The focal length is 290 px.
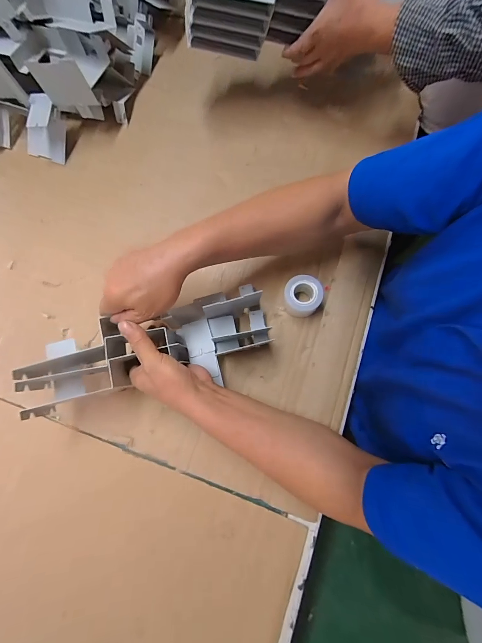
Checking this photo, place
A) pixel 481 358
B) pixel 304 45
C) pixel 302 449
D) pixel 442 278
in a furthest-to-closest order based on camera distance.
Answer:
pixel 304 45, pixel 302 449, pixel 442 278, pixel 481 358

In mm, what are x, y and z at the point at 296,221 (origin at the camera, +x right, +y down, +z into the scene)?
(68, -122, 352)

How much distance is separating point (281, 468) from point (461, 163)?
0.357 m

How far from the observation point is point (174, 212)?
1.755 ft

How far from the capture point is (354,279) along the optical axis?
0.468 m

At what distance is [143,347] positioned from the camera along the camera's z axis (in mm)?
343

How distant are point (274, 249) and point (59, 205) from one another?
0.436 metres

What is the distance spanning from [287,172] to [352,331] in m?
0.336

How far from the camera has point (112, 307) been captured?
0.339 meters

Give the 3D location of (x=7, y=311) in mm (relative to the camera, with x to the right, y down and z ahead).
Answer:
(-393, -16, 488)

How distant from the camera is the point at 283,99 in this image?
0.566 meters

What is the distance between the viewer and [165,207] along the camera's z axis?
1.753 feet

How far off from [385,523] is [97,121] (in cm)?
78.4

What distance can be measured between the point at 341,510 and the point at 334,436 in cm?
8.2

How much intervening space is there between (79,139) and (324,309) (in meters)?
0.568

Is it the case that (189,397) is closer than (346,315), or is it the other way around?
(189,397)

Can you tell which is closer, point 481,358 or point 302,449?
point 481,358

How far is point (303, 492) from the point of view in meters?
0.344

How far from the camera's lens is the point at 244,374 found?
447mm

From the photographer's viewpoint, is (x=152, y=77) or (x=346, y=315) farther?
(x=152, y=77)

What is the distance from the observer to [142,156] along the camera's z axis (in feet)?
1.795

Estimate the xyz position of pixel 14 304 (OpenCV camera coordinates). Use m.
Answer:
(-0.382, -0.029, 0.488)

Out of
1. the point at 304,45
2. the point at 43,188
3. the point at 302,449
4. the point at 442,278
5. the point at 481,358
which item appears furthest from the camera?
the point at 43,188
